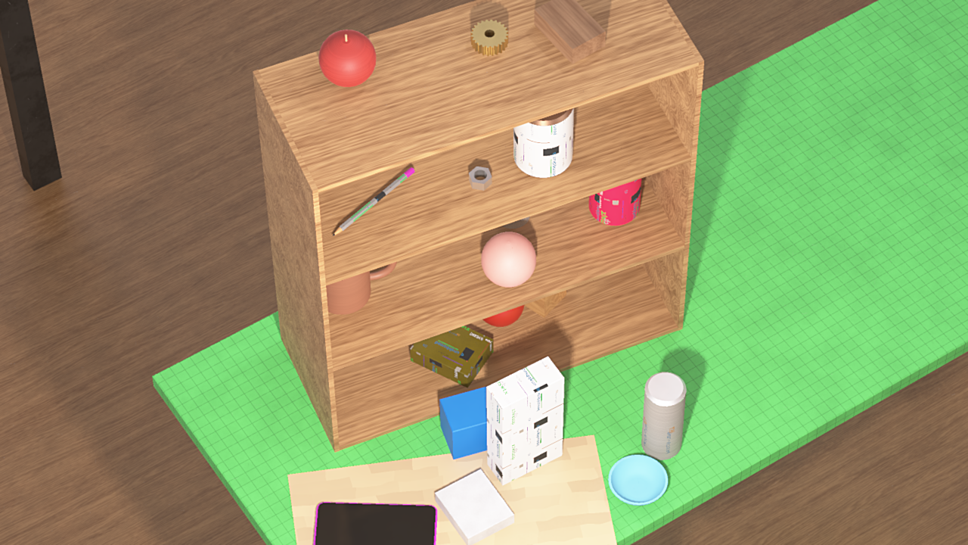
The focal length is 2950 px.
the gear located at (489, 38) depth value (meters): 3.56
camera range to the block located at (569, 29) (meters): 3.55
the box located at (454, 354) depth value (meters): 3.93
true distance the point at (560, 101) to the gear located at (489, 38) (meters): 0.12
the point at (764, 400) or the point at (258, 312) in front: point at (764, 400)
